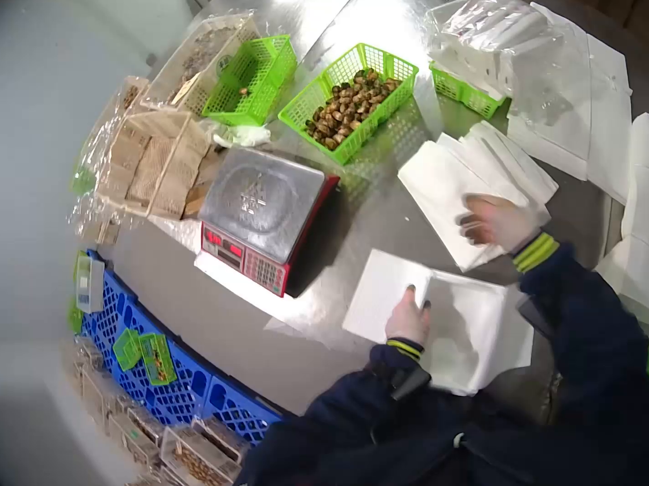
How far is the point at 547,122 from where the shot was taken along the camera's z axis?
20.57 inches

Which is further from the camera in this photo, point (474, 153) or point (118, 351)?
point (118, 351)

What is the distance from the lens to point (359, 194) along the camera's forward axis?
69.4cm

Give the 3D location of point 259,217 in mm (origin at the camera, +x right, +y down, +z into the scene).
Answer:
(-150, -57, 633)

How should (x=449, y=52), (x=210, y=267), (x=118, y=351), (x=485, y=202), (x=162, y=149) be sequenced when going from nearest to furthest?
(x=485, y=202)
(x=449, y=52)
(x=210, y=267)
(x=162, y=149)
(x=118, y=351)

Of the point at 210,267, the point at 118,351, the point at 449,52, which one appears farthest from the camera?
the point at 118,351

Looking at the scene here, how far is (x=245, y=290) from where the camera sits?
733mm

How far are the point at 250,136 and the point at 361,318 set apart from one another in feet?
1.97

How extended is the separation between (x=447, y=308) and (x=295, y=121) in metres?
0.61

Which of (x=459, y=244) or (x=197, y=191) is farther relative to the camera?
(x=197, y=191)

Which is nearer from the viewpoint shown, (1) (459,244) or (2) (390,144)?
(1) (459,244)

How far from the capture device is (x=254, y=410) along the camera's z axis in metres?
1.32

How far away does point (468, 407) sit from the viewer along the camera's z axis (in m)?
0.39

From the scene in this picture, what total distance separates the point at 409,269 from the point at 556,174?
1.584 ft

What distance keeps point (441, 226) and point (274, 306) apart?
452mm

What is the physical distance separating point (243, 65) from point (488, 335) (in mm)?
1107

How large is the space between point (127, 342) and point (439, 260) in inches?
77.72

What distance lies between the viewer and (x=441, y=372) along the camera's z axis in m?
0.49

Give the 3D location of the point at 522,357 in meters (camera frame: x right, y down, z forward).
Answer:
(0.463, 0.279, 0.501)

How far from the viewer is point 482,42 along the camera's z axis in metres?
0.45

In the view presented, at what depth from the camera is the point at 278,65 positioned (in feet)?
2.50

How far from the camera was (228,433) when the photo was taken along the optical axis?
1.20 metres

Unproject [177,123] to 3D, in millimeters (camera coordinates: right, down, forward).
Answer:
(-479, -376, 752)
